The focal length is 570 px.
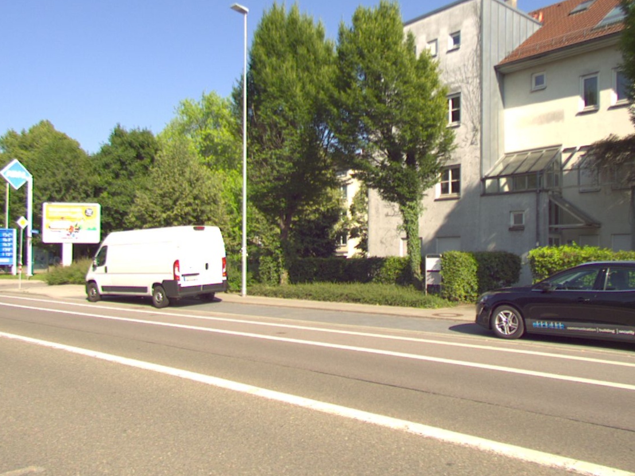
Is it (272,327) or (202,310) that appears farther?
(202,310)

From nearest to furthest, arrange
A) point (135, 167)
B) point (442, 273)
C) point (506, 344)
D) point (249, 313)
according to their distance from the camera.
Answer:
point (506, 344)
point (249, 313)
point (442, 273)
point (135, 167)

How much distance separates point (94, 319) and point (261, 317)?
4157 millimetres

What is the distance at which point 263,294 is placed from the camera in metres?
20.6

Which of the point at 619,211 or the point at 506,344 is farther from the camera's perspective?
the point at 619,211

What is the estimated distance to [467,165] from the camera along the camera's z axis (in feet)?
72.1

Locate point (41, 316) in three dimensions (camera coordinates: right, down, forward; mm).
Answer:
(-7294, 2004, 15305)

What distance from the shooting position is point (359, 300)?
1766 cm

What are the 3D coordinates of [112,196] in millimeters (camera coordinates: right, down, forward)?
(-15933, -3135, 45120)

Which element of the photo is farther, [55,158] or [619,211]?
[55,158]

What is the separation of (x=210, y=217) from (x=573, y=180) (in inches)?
858

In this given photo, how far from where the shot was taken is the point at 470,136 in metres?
21.9

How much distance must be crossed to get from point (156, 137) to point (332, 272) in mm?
36773

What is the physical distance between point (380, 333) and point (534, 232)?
34.1 ft

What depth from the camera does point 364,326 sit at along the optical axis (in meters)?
12.9

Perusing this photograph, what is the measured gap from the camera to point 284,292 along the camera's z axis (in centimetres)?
1998

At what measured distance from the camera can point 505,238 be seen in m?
20.6

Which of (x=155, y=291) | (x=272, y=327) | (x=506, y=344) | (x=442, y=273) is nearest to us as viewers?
(x=506, y=344)

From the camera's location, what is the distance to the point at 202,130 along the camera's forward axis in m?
50.6

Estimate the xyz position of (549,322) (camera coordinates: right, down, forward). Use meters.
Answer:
(4.06, 1.43, 9.89)

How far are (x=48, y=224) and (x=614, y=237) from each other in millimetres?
37600

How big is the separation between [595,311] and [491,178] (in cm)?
1220

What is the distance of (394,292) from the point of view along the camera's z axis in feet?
58.1
